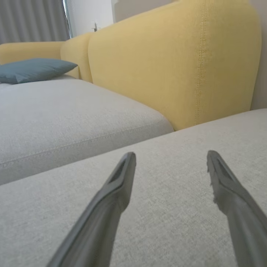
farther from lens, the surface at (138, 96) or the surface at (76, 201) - the surface at (138, 96)
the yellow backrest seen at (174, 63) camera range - 53.9 cm
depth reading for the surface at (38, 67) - 141.8 cm
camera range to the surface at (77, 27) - 266.6 cm
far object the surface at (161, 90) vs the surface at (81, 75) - the surface at (81, 75)
